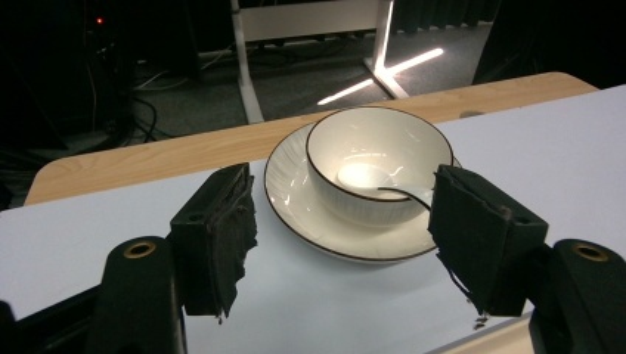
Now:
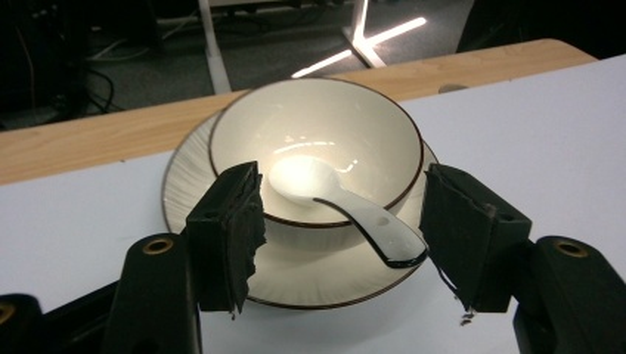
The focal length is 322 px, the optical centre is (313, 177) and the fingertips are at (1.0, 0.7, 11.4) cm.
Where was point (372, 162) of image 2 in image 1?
[414, 168]
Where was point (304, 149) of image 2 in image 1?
[363, 159]
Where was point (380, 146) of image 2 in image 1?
[420, 155]
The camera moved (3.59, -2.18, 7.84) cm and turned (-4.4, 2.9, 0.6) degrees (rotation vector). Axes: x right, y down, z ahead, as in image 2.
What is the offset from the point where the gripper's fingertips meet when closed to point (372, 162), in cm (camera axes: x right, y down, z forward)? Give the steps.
Same point in image 1: (414, 168)
Lens distortion: small
Without the rotation = (414, 168) rotated by (4.4, -2.9, -0.6) degrees = (397, 142)
Parallax in x = 397 - 372 = 25 px
Pixels from centre = 397 - 313 = 84 px
Depth = (focal length × move right - pixels from centre × move ahead) / parallax = (322 × 3.59 - 84 × 7.84) / 25 = (1155.98 - 658.56) / 25 = 497.42 / 25 = 19.9 cm
Right of the camera = (x - centre x) × depth / focal length = (372 - 313) × 19.9 / 322 = 3.6 cm
Down from the camera = (y - centre y) × depth / focal length = (162 - 177) × 19.9 / 322 = -0.9 cm
From the fingertips = (right, down, depth) - fingertips = (3.6, -0.9, 19.9) - (1.0, 0.7, 11.4) = (2.6, -1.6, 8.5) cm
Between the fingers? no
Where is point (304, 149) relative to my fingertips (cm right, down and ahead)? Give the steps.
Same point in image 1: (363, 159)
Lens distortion: small
Without the rotation = (363, 159) rotated by (4.4, -2.9, -0.6) degrees = (346, 134)
Parallax in x = 346 - 304 = 42 px
Pixels from centre = 346 - 313 = 33 px
Depth = (focal length × move right - pixels from centre × move ahead) / parallax = (322 × 3.59 - 33 × 7.84) / 42 = (1155.98 - 258.72) / 42 = 897.26 / 42 = 21.4 cm
Right of the camera = (x - centre x) × depth / focal length = (304 - 313) × 21.4 / 322 = -0.6 cm
Down from the camera = (y - centre y) × depth / focal length = (149 - 177) × 21.4 / 322 = -1.9 cm
From the fingertips = (right, down, depth) - fingertips = (-0.6, -1.9, 21.4) - (1.0, 0.7, 11.4) = (-1.6, -2.6, 10.0) cm
Between the fingers? no
